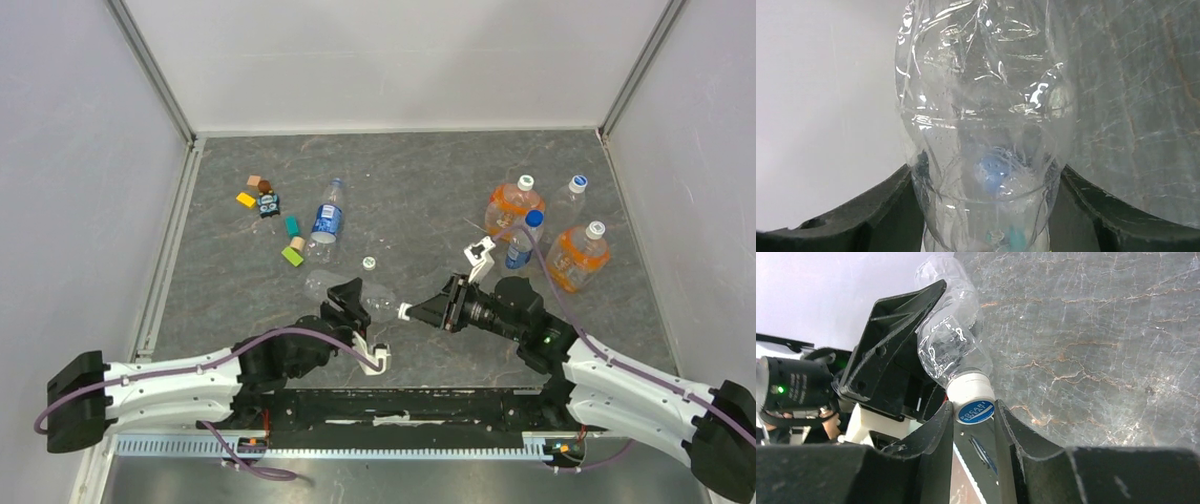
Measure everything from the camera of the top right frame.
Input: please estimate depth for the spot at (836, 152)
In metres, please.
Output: It's roughly 0.668 m from the lens.
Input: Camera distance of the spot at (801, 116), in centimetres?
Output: Somewhere near 64.0 cm.
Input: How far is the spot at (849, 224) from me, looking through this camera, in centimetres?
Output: Estimated at 7.0 cm.
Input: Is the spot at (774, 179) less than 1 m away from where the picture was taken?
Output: yes
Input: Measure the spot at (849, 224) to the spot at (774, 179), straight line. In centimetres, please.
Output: About 68.2 cm, straight-line.
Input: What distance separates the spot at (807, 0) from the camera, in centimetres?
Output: It's roughly 62.0 cm from the lens.
